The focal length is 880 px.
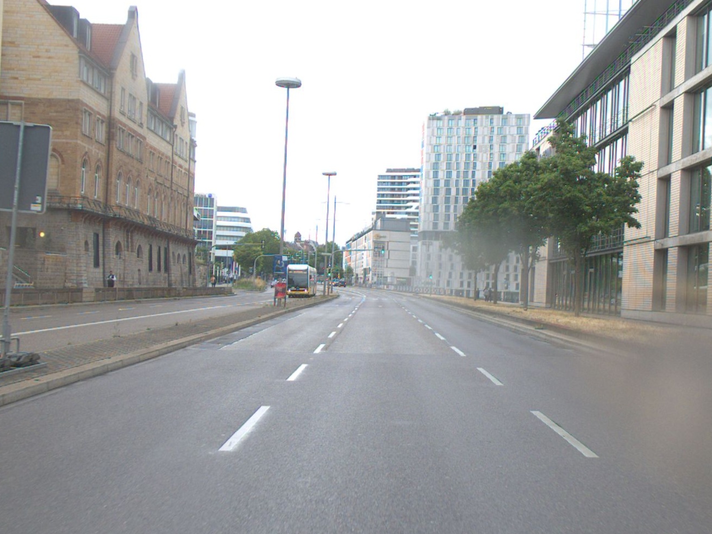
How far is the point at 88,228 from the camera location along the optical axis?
63.4 meters

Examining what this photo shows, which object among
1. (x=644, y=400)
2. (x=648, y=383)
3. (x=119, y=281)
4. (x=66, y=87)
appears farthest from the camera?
(x=119, y=281)

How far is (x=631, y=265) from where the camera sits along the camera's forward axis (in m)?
51.3

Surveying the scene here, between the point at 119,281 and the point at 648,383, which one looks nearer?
the point at 648,383

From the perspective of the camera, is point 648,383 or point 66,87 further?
point 66,87

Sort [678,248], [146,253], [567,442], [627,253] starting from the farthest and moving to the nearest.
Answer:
[146,253], [627,253], [678,248], [567,442]

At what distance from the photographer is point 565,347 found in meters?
22.9

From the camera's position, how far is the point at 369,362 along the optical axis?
17.9 meters

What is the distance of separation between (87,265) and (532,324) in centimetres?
4040

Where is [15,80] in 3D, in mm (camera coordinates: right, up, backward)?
(-23229, 12107, -61426)

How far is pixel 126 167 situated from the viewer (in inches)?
2784

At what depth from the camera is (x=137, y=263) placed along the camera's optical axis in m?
73.8

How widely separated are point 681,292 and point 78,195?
4012cm

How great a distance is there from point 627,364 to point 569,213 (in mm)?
25563

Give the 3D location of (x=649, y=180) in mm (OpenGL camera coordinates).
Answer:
(16301, 4559, -48366)

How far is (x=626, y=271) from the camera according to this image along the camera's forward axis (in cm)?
5246

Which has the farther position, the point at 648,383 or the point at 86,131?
the point at 86,131

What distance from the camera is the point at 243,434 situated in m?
9.00

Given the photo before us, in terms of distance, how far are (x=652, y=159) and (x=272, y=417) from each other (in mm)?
42557

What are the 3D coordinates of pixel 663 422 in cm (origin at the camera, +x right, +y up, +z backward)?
(356, -171, -1006)

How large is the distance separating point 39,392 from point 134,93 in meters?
63.5

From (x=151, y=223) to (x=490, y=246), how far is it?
30.9 m

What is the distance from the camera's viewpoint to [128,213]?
2818 inches
